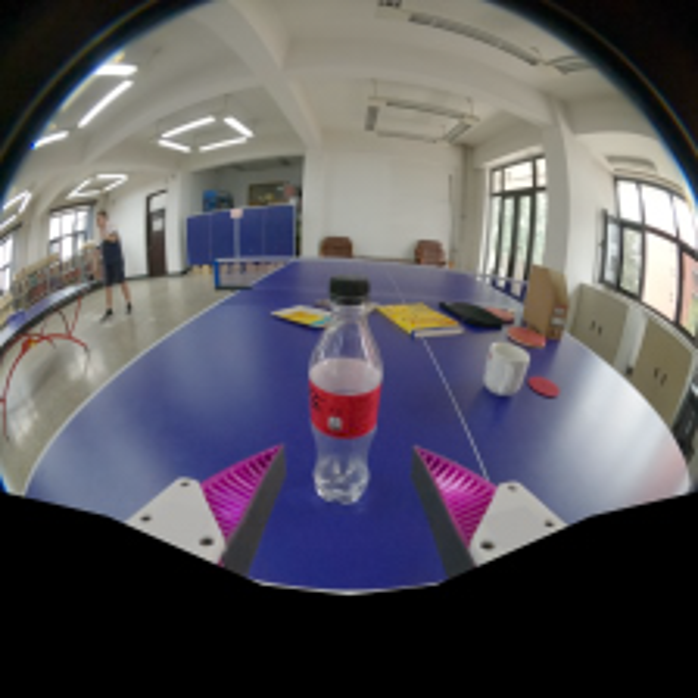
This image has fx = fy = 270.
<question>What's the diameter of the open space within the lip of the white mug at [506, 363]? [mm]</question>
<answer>approx. 81 mm</answer>
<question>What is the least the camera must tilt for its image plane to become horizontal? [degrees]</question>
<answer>approx. 66 deg</answer>
